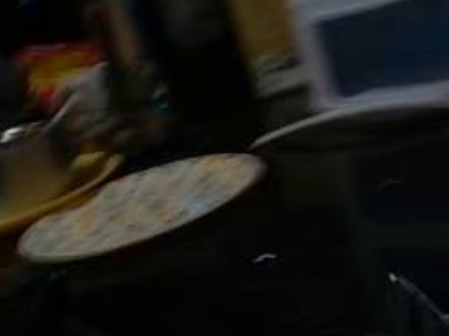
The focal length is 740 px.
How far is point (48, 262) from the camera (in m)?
0.483
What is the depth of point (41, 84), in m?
1.120
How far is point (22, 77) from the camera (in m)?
1.111
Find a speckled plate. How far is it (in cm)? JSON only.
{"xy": [141, 210], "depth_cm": 51.2}
